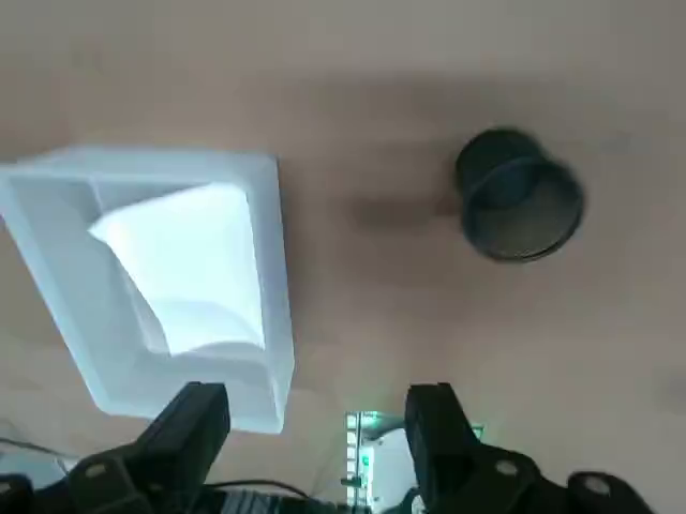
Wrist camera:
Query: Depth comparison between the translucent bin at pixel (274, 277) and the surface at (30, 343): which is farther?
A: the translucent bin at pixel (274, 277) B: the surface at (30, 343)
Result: B
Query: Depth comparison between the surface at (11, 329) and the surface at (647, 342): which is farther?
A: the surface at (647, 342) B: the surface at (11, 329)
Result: B
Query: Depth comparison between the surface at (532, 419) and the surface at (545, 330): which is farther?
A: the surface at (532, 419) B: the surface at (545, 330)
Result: A
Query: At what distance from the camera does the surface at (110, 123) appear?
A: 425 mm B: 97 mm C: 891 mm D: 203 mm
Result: A
